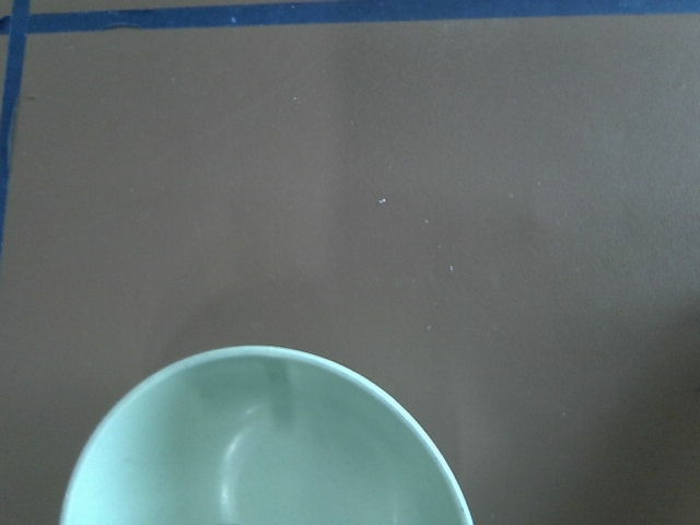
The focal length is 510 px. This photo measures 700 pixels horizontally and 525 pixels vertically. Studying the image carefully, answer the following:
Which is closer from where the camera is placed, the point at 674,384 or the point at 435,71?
the point at 674,384

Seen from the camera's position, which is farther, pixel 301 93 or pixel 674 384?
pixel 301 93

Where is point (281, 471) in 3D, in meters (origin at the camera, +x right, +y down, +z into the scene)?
(-0.028, 0.086, 0.206)

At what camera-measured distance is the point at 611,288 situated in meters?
0.194

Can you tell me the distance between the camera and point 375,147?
0.699 ft

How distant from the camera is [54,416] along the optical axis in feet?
0.752

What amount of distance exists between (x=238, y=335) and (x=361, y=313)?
54 mm

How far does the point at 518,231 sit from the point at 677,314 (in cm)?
6.5

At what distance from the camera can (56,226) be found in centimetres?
23.7

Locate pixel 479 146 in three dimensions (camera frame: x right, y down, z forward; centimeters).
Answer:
(5.2, -4.7, 20.6)

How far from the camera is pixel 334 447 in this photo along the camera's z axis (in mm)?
206

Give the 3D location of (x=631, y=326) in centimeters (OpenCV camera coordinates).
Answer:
(10.6, 2.5, 19.2)

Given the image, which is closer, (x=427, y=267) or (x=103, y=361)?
(x=427, y=267)

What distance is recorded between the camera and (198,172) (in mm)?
226

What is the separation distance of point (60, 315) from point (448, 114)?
0.642 ft

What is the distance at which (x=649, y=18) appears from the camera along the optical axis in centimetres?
19.8

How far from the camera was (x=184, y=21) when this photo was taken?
0.232 meters

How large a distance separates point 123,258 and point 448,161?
15.1 cm

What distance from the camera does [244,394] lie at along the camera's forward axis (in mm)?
204

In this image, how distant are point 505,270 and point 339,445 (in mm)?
97

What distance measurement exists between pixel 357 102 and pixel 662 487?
191mm
